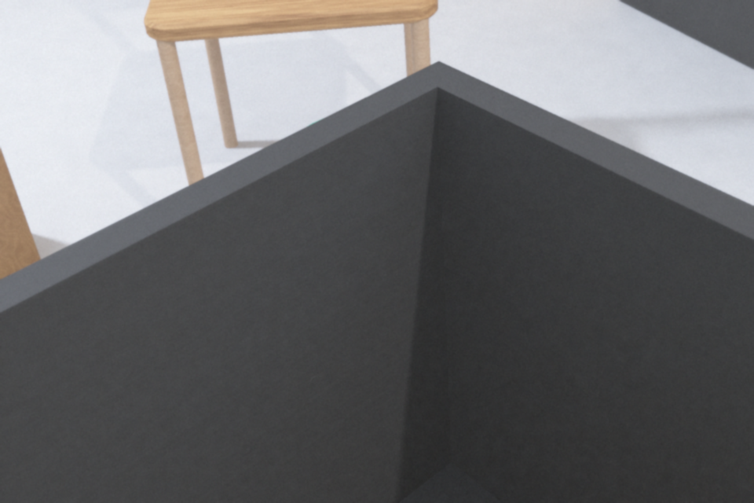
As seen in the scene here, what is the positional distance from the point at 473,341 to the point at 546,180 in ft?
0.279

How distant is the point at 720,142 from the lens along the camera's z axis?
1952 mm

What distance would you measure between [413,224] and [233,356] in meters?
0.070

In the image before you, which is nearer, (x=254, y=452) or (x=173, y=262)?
(x=173, y=262)

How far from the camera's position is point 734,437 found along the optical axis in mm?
264

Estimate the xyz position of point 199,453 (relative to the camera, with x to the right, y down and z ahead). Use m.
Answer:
(-0.051, 0.059, 0.294)

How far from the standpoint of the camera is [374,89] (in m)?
2.208

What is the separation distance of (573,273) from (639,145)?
175.3 centimetres

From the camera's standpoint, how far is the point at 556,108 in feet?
6.861

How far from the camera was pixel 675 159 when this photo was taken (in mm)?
1918

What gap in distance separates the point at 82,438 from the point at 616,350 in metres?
0.147

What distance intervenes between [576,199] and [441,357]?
0.354ft

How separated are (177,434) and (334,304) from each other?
60 millimetres

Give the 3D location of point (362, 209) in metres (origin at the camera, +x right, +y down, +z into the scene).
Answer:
(-0.004, -0.012, 0.294)

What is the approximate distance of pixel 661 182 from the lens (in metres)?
0.248

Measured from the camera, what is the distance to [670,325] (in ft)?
0.863

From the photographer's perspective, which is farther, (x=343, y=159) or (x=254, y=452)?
(x=254, y=452)

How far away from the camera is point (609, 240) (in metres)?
0.266

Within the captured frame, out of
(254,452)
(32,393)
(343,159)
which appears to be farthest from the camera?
(254,452)

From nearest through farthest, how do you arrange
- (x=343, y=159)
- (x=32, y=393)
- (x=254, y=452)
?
1. (x=32, y=393)
2. (x=343, y=159)
3. (x=254, y=452)

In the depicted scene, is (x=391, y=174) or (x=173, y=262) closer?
(x=173, y=262)

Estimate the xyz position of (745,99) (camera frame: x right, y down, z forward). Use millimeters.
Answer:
(755, -311, 2068)

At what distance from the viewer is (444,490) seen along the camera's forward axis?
386 mm
